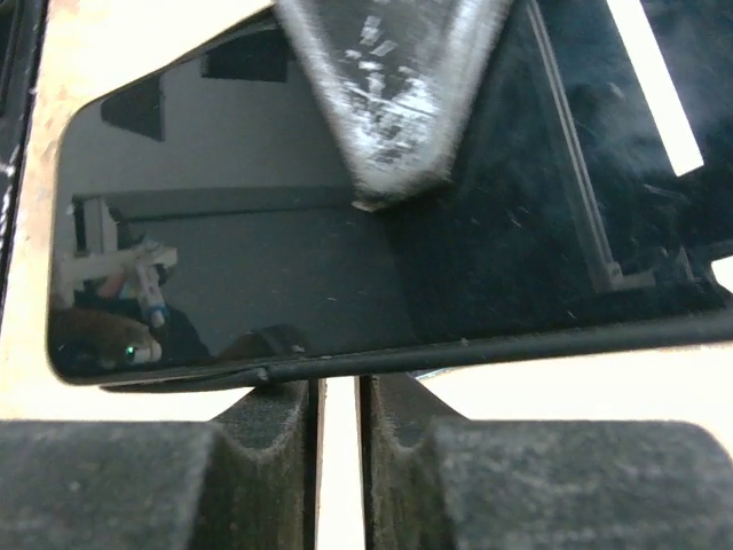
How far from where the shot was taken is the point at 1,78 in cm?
31.9

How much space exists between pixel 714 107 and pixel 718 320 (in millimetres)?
28

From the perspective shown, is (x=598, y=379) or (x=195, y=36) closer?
(x=598, y=379)

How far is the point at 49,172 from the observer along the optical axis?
0.312m

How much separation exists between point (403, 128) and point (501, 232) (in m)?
0.021

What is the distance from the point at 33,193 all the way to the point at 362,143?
312 millimetres

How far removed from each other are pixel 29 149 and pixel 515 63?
344mm

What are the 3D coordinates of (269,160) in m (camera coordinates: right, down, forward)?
(-0.019, -0.022, 0.096)

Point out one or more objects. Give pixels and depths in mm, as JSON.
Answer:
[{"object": "phone", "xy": [239, 275], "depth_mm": 94}]

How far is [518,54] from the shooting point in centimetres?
7.7

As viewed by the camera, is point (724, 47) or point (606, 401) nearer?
point (724, 47)

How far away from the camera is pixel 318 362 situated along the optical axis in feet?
0.278

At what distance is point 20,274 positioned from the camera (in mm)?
284

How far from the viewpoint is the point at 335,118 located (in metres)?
0.079

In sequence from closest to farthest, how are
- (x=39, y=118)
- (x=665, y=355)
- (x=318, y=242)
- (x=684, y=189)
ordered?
(x=684, y=189) → (x=318, y=242) → (x=39, y=118) → (x=665, y=355)

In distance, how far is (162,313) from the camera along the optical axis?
3.86 inches

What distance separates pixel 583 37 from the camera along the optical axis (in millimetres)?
75

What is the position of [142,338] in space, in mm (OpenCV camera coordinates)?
(-45, 13, 98)
